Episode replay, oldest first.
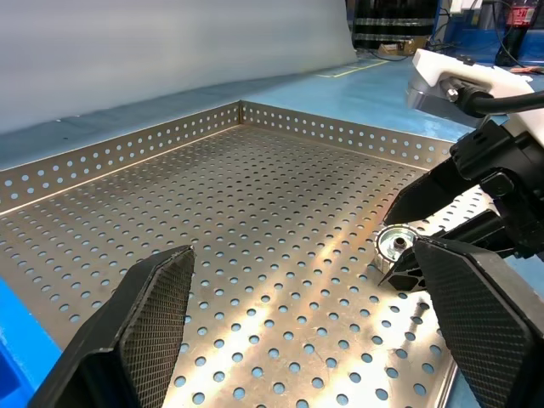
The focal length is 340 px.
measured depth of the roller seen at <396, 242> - 9.7 inches
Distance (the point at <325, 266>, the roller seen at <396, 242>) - 2.3 inches
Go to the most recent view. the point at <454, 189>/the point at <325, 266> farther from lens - the point at <325, 266>
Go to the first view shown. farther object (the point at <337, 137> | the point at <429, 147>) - the point at <337, 137>
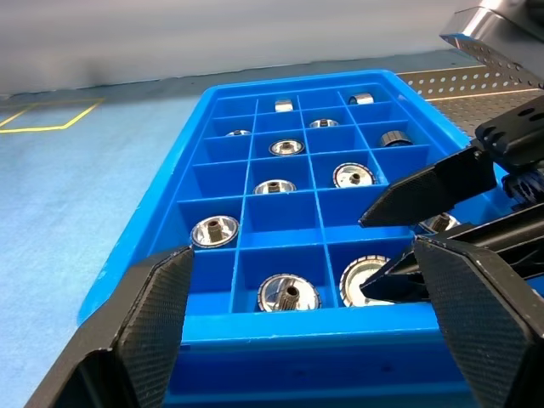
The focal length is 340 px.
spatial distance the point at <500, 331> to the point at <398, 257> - 3.2 inches
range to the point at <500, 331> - 2.6 inches
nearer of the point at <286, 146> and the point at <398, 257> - the point at <398, 257>
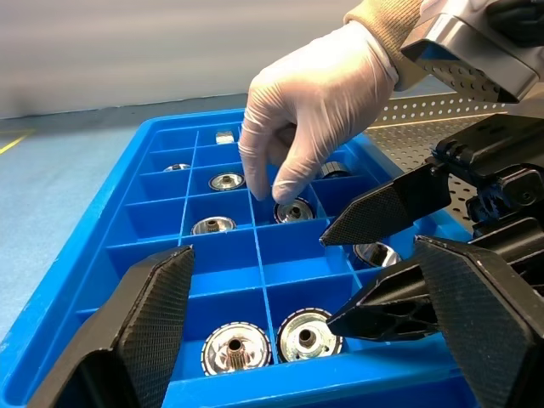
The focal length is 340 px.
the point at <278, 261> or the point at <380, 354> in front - the point at <380, 354>
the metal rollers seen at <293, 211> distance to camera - 10.0 inches
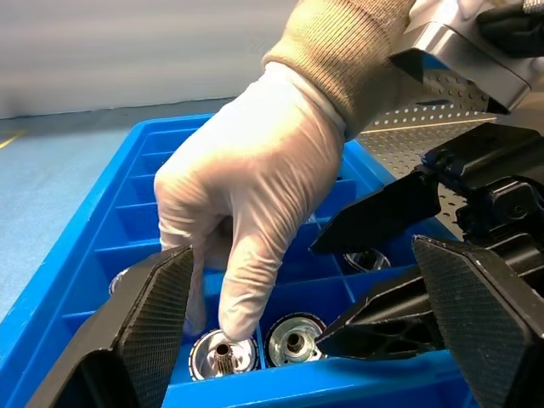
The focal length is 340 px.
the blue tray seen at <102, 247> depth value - 8.1 inches
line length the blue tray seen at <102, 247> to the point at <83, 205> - 1.2 inches
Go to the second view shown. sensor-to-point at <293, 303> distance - 6.6 inches
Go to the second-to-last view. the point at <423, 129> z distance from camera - 19.7 inches
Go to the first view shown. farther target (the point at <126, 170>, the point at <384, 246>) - the point at <126, 170>
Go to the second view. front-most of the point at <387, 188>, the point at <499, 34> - the point at <499, 34>
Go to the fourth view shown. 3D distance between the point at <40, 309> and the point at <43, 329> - 0.3 inches
